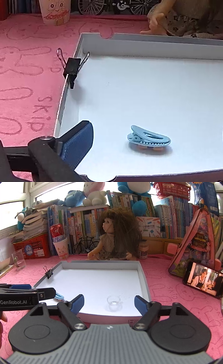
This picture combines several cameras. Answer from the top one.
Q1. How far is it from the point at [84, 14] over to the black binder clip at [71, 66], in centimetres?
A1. approx 25.7 centimetres

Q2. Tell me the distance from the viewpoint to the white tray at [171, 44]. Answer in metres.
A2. About 0.353 metres from the camera.

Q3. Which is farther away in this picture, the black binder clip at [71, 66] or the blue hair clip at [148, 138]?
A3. It would be the black binder clip.

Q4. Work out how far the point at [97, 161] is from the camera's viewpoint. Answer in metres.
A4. 0.218 metres.

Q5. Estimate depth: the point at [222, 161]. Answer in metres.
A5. The camera is 0.215 metres from the point at [222, 161].

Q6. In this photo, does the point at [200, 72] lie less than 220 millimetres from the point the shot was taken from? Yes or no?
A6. No.

